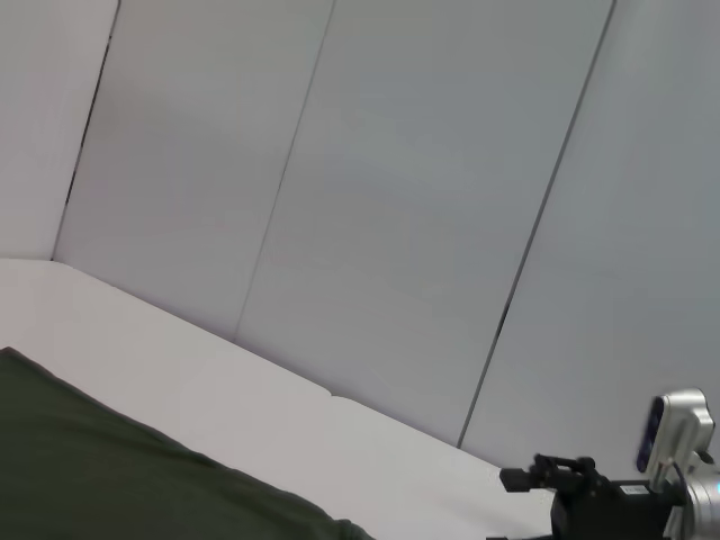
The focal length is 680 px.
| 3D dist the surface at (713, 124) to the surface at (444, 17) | 0.348 meters. |
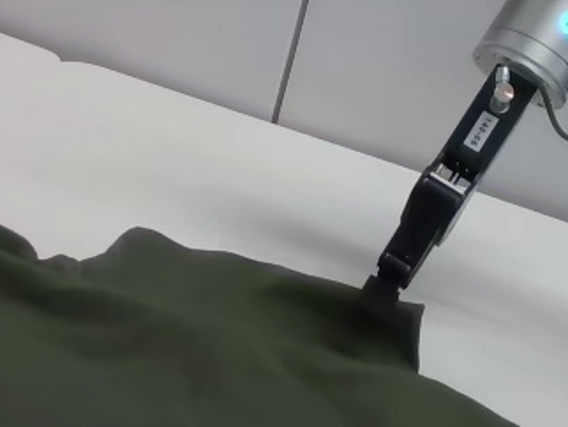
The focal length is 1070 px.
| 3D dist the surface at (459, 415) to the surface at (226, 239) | 0.210 meters. |
